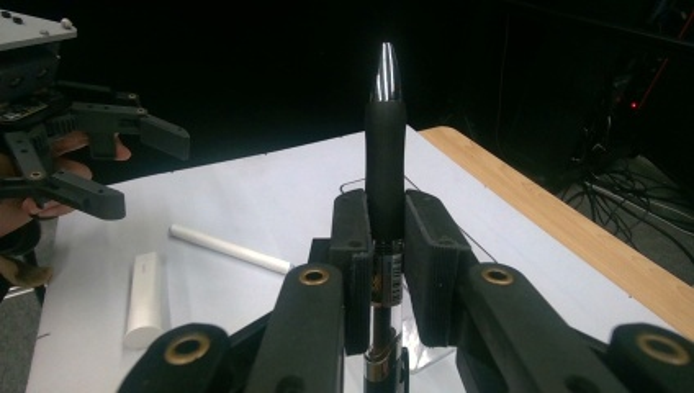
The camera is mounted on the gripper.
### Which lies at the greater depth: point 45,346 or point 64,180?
point 45,346

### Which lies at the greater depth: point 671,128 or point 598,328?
point 671,128

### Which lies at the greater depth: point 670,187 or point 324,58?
point 670,187

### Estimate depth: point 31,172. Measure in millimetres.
218

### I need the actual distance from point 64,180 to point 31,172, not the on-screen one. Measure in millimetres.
20

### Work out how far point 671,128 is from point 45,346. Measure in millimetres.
2178

